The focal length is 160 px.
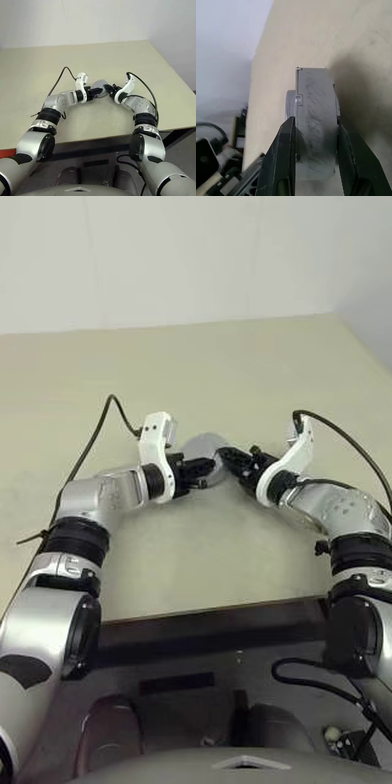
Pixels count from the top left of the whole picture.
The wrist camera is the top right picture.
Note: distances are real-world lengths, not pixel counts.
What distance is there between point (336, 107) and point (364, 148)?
2.6 cm

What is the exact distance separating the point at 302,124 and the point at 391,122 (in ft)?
0.174

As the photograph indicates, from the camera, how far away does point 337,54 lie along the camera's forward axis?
15.8cm

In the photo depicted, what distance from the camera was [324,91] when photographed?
0.094 metres

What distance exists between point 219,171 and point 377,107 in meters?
0.158

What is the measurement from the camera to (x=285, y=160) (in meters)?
0.067

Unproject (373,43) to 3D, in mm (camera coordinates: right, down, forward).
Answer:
(58, -40, 117)

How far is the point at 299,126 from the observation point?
0.278 feet

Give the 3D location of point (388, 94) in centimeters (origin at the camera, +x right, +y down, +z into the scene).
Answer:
(5.8, -0.2, 9.7)

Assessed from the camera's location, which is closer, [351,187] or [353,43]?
[351,187]

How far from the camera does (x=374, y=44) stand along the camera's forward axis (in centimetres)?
11.6

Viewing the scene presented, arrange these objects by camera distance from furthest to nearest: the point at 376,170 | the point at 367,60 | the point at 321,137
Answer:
the point at 367,60 > the point at 321,137 > the point at 376,170

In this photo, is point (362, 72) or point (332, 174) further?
point (362, 72)

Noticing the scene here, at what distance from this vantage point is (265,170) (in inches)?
2.56

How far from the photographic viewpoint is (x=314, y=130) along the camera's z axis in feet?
0.278

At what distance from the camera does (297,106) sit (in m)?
0.088

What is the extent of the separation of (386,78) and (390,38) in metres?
0.027

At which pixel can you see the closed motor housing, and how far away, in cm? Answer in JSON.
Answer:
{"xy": [316, 119], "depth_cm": 8.6}
